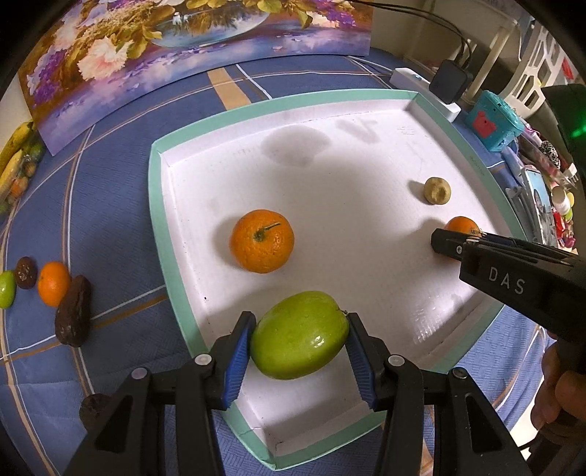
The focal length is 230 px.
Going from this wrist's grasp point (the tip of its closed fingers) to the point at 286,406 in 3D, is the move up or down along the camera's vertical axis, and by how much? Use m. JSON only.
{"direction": "down", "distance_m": 0.054}

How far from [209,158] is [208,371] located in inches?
6.22

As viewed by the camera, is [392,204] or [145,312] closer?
[145,312]

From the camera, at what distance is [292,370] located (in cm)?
8.8

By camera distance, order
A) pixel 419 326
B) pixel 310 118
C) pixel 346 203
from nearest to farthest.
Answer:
1. pixel 419 326
2. pixel 346 203
3. pixel 310 118

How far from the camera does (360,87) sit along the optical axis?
9.02 inches

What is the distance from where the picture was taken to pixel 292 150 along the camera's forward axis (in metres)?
0.17

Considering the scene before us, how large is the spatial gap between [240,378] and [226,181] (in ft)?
0.44

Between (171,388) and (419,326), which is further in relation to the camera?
(419,326)

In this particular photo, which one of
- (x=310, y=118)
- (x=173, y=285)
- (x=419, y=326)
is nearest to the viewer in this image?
(x=173, y=285)

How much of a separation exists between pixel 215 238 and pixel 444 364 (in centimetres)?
17.0

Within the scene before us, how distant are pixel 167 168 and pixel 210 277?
10.2 cm

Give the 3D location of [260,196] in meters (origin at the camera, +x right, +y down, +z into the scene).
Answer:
(-0.025, -0.043, 0.154)

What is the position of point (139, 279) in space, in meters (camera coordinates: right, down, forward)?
(-0.109, 0.016, 0.129)

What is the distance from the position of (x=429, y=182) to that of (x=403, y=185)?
0.079 feet

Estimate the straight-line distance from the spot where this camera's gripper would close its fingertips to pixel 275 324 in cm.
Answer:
3.8

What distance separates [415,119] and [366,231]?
0.19 metres

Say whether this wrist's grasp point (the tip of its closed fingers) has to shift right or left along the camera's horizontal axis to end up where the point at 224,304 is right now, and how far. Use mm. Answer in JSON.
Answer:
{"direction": "left", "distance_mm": 43}

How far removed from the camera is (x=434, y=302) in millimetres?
141

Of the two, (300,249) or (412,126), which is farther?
(412,126)

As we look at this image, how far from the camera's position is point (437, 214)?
0.17 metres

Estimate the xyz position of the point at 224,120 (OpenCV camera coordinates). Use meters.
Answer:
(-0.057, -0.109, 0.149)

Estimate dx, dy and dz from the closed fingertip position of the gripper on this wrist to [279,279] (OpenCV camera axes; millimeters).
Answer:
(-10, -21, 6)

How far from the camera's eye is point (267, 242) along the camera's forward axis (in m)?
0.12

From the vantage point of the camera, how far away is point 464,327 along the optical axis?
0.426 ft

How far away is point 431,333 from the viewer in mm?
134

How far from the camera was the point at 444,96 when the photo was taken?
203 mm
